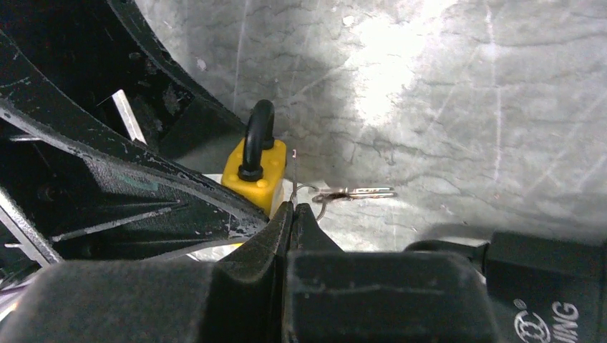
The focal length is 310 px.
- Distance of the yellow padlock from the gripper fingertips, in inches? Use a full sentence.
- Right now, the yellow padlock is 1.3 inches from the gripper tips.
